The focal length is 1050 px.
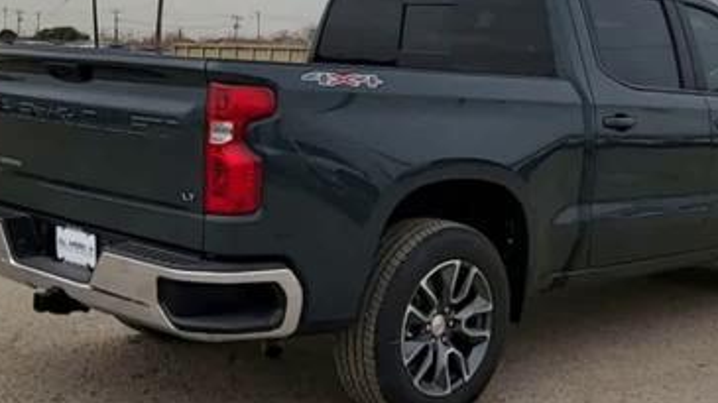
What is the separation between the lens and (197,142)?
11.6 feet

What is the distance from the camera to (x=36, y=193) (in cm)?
426

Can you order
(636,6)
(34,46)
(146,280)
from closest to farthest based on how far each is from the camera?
(146,280), (34,46), (636,6)

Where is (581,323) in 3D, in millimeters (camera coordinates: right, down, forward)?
(1259, 691, 5899)

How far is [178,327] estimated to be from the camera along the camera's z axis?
352 cm

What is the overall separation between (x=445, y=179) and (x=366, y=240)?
47 centimetres

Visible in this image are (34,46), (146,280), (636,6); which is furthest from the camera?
(636,6)

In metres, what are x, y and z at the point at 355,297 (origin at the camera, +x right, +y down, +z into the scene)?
(-0.01, 0.35, 3.83)

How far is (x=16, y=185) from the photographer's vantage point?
439cm

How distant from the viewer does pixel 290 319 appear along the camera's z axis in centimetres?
364

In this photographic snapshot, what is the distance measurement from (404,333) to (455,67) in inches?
61.1

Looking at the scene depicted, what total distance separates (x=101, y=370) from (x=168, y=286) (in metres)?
1.49

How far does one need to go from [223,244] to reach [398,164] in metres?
0.76

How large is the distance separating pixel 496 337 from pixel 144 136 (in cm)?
168

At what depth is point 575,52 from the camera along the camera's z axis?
4.73 meters

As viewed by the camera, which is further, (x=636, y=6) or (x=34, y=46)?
(x=636, y=6)

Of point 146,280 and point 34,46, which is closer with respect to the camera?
point 146,280

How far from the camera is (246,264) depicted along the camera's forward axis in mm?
3546

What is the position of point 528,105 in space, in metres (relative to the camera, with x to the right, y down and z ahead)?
(0.71, -0.41, 4.39)

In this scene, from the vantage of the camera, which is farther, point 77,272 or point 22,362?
point 22,362

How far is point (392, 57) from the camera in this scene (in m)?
5.37

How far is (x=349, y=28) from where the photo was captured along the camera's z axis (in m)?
5.67

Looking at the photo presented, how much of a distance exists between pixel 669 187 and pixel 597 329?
1.01 metres
